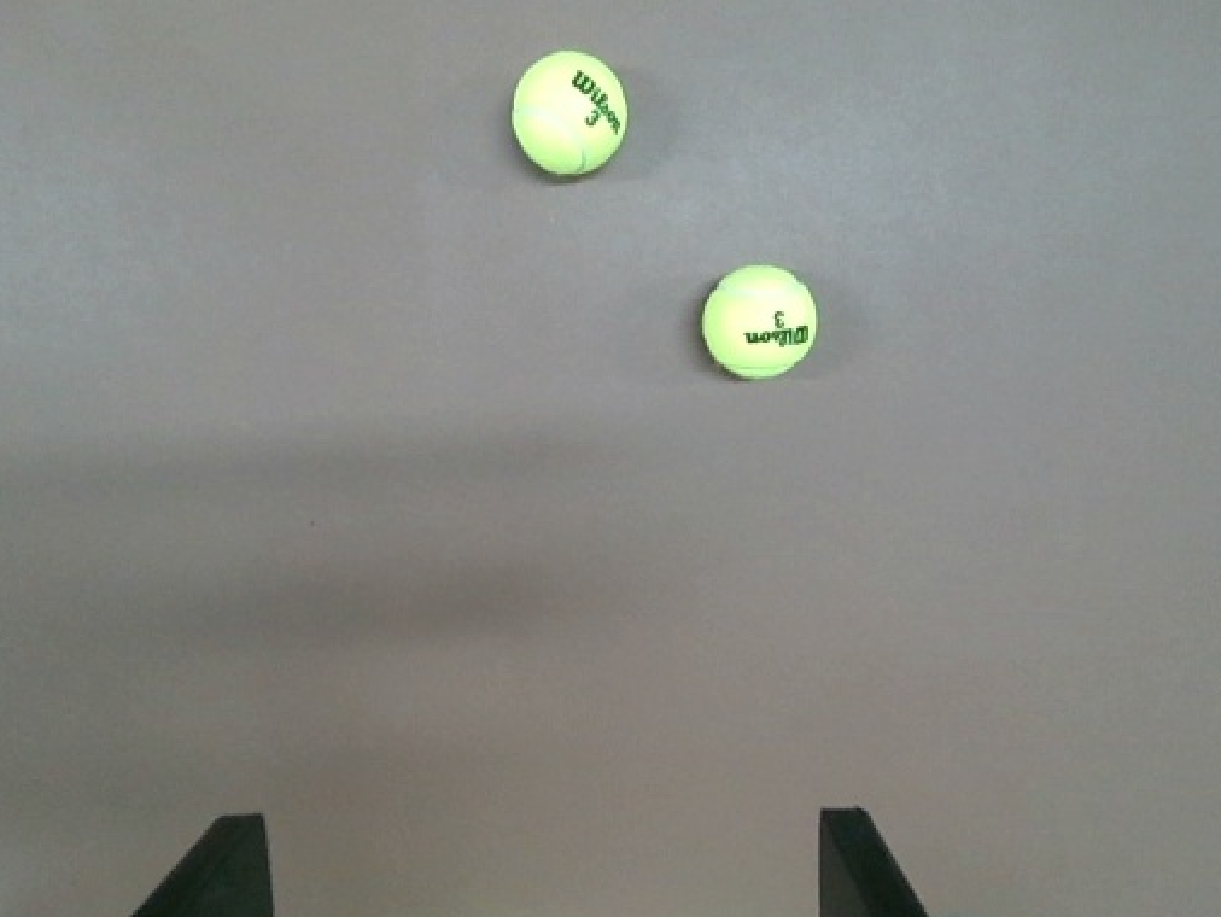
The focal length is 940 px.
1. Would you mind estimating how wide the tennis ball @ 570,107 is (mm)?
65 mm.
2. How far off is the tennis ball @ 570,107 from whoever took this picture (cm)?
52.5 cm.
